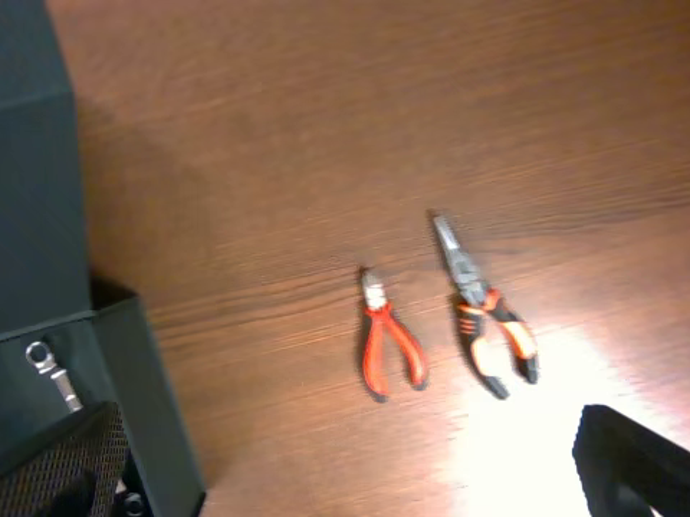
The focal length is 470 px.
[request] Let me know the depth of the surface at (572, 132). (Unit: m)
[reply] Around 0.390 m.
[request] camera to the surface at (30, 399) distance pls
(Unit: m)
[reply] I'd estimate 0.379 m.
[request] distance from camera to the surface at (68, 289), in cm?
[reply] Looks like 29.9 cm.
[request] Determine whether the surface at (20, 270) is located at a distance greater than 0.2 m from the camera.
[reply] yes
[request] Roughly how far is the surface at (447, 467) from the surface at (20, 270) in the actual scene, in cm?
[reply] 36.9 cm or so.
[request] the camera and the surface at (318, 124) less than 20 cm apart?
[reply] no
